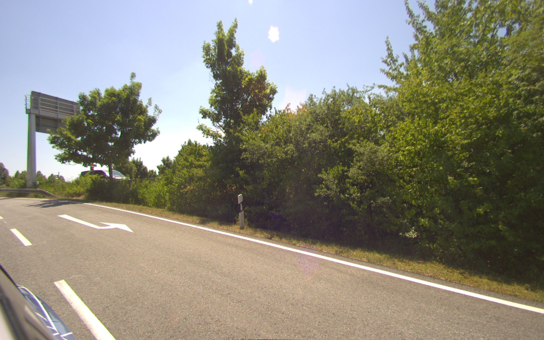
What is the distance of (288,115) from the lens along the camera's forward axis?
881cm

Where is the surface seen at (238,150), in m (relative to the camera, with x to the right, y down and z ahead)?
(-0.99, -0.60, 9.67)

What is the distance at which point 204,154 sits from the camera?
41.3ft

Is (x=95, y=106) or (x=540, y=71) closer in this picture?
(x=540, y=71)

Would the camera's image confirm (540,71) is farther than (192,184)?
No

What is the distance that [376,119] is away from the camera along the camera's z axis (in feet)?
27.8

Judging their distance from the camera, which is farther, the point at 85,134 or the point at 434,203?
the point at 85,134

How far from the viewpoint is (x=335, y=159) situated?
7433 mm

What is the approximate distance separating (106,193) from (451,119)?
18.1m

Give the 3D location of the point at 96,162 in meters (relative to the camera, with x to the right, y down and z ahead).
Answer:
(-10.91, -0.43, 17.97)

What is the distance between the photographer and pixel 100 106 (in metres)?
17.3

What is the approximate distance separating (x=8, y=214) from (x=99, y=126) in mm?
7359

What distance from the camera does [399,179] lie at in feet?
21.4

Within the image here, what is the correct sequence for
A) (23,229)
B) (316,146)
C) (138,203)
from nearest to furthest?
(316,146)
(23,229)
(138,203)

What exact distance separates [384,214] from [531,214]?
2449mm

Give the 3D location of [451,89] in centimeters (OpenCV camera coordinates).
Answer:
(398, -166, 611)

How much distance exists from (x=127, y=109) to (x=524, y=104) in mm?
19144

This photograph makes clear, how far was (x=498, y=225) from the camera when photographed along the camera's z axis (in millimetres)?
4800

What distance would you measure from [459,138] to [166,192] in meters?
11.0

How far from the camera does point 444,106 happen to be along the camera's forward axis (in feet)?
21.5

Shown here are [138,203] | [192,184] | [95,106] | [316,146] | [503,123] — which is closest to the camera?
[503,123]

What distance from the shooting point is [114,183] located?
57.9ft

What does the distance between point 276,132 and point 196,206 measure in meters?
5.76
